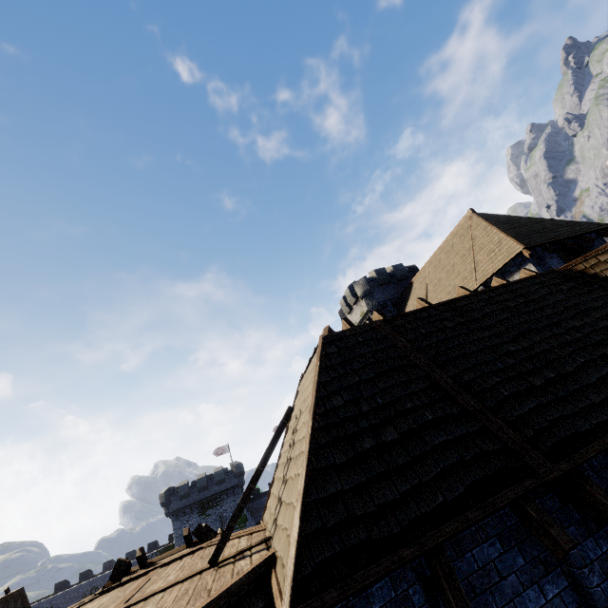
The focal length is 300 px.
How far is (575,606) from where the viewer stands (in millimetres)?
3545

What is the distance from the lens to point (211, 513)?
43.4 meters

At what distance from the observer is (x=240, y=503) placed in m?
5.71

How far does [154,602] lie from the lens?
186 inches

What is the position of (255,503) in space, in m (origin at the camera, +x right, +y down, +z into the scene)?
(-7.57, 30.96, 47.06)

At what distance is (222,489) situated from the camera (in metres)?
44.6

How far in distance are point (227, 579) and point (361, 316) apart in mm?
28846

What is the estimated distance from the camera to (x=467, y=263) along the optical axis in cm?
1948

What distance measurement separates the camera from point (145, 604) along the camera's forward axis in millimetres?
4816

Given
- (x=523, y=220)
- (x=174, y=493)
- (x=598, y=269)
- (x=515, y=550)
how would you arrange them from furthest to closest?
(x=174, y=493) > (x=523, y=220) > (x=598, y=269) > (x=515, y=550)

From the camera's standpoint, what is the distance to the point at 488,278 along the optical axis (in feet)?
55.5

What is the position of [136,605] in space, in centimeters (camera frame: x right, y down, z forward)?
(-275, 495, 499)

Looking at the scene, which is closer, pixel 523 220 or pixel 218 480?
pixel 523 220

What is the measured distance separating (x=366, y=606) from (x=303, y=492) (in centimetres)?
118

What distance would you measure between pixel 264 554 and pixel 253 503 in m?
50.5

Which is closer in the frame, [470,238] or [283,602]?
[283,602]

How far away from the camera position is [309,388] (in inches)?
241

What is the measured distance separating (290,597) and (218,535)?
724cm

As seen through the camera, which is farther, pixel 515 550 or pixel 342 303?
pixel 342 303

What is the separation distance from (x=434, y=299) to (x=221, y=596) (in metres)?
22.4

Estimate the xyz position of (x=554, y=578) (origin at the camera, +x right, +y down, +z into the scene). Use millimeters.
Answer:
(3007, 3293, 3652)

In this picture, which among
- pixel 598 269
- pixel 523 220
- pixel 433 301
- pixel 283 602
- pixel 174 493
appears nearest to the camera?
pixel 283 602

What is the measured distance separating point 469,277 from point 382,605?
1889cm
